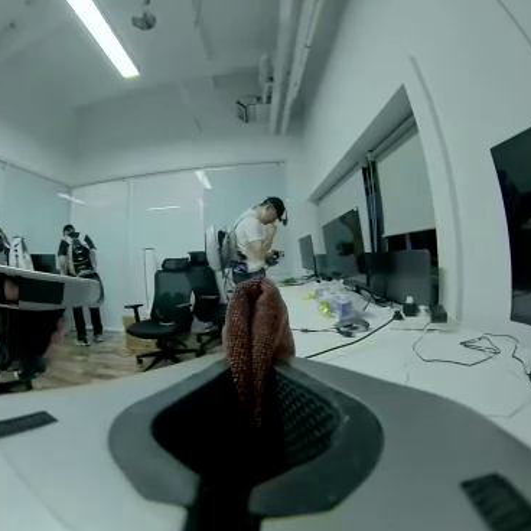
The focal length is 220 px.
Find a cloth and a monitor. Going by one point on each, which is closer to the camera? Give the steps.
Cloth: at (259, 338), depth ≈ 9.1 cm
Monitor: at (342, 235), depth ≈ 113.6 cm
Depths: 9.1 < 113.6
Closer: cloth
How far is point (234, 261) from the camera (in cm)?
185.5
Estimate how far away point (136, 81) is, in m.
2.46
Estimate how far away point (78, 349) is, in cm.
206.6
